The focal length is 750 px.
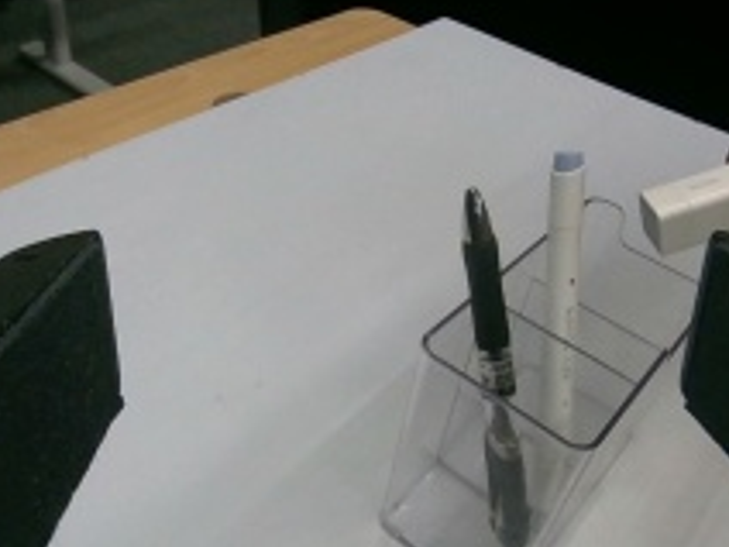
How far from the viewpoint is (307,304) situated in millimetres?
396

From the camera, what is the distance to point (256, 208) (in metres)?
0.456

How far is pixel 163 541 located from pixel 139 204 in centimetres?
22.6

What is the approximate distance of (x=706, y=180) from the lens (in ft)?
0.886

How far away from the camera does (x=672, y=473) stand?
0.337 meters

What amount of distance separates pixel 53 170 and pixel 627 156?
1.308 ft

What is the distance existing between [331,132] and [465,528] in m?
0.341

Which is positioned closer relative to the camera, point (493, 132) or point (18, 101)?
point (493, 132)

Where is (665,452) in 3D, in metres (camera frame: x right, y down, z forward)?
(0.140, 0.083, 0.346)

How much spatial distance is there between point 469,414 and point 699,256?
30.0 centimetres

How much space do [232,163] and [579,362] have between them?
306 mm

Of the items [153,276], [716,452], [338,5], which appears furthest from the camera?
[338,5]

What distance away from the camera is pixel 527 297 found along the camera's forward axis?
30.3 cm

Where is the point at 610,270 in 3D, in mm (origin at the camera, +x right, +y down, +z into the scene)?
(106, -1, 324)

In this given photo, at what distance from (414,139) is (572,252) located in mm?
280

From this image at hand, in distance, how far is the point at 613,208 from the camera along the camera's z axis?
313 mm

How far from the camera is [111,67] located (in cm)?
204.8

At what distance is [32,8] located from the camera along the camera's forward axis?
228.9cm

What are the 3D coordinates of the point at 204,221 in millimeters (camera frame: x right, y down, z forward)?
(-94, -30, 440)

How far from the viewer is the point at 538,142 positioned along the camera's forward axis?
0.558m

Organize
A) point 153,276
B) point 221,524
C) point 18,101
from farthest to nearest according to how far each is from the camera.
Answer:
point 18,101
point 153,276
point 221,524

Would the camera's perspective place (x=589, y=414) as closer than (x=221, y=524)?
Yes

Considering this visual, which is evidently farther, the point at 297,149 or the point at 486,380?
the point at 297,149
